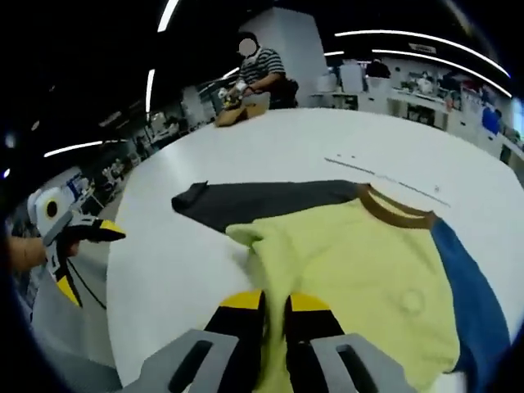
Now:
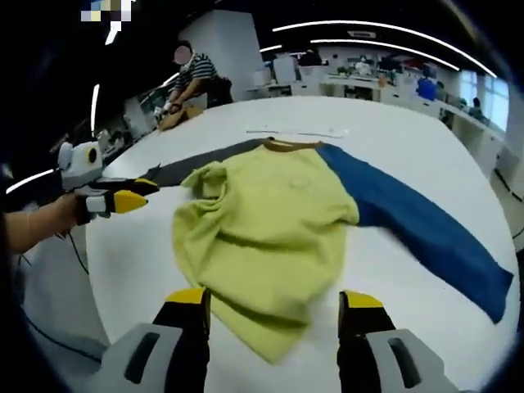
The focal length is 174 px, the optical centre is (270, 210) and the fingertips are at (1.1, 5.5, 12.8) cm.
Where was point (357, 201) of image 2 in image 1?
[460, 343]
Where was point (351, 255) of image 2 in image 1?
out of view
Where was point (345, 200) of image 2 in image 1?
[454, 346]
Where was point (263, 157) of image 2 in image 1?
[359, 224]
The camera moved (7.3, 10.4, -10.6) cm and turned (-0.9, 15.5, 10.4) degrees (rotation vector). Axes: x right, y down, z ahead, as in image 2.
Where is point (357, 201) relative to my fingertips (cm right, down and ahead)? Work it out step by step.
In image 1: (460, 343)
Lens distortion: too large to triangulate
Estimated depth ≈ 19.8 cm
Right of the camera ≈ 10.8 cm
Down from the camera ≈ -1.2 cm
Offset = (right, down, depth) - fingertips = (10.8, -1.2, 19.8) - (1.1, 5.5, 12.8) = (9.7, -6.7, 7.0) cm
Would closing now pinch that exact spot? no
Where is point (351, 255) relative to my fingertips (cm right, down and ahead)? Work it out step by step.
In image 1: out of view, so can't triangulate
Estimated depth ≈ 15.9 cm
Right of the camera ≈ 8.2 cm
Down from the camera ≈ 4.5 cm
Offset = (right, down, depth) - fingertips = (8.2, 4.5, 15.9) - (1.1, 5.5, 12.8) = (7.1, -1.0, 3.1) cm
Would closing now pinch that exact spot? no
